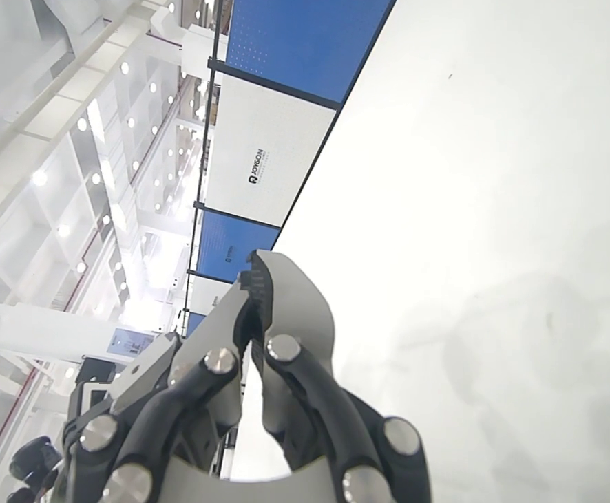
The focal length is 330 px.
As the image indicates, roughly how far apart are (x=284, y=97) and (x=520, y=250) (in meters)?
2.467

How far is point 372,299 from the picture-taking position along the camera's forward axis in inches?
9.35

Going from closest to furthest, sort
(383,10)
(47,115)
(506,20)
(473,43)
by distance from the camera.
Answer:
(506,20)
(473,43)
(383,10)
(47,115)

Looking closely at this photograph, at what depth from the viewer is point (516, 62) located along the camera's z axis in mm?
179

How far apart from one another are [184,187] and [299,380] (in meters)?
7.506

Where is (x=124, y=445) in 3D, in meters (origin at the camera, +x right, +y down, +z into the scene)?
(-0.040, 0.044, 0.060)

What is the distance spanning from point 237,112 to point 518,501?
8.626 feet

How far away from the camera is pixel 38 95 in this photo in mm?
4432

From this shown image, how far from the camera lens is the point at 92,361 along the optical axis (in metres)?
4.012

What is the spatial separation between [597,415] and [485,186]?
4.21 inches

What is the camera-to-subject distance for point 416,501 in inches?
2.42

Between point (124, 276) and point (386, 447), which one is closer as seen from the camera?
point (386, 447)

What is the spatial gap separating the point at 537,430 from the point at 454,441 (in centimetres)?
3.6

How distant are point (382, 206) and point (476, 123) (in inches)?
3.36

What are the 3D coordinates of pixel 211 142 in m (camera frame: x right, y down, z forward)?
(-0.777, -0.895, 2.587)

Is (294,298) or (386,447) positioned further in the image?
(294,298)

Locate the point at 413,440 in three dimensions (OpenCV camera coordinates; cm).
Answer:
(2.5, 4.4, 7.2)

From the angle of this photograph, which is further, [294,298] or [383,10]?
[383,10]

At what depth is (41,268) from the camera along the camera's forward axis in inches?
186.00

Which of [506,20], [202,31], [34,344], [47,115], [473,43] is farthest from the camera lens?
[202,31]

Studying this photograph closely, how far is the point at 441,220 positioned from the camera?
0.194m

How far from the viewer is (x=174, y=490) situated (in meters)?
0.055

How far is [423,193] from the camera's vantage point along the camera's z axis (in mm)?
218
